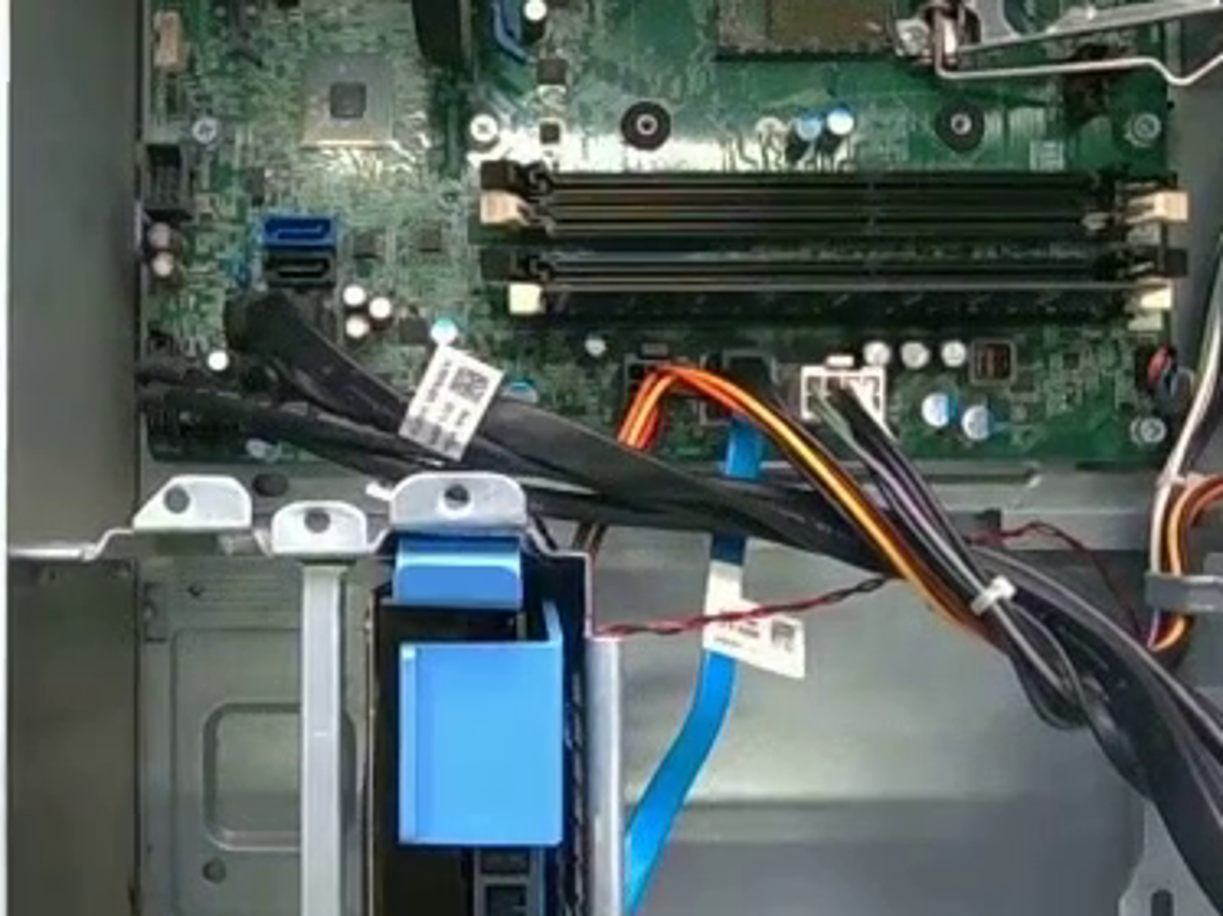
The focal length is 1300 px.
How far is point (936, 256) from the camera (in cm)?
29.8
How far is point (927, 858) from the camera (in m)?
0.322
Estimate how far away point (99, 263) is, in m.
0.272
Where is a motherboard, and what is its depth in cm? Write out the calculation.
Pixel: (544, 73)
Endpoints: (153, 66), (1170, 93)
Size in pixels = √((1170 − 153)² + (93 − 66)²) = 1017 px
Physical size ≈ 24.2 cm
Depth = focal length × physical size ÷ size in pixels = 1300 × 24.2 ÷ 1017 = 30.9 cm
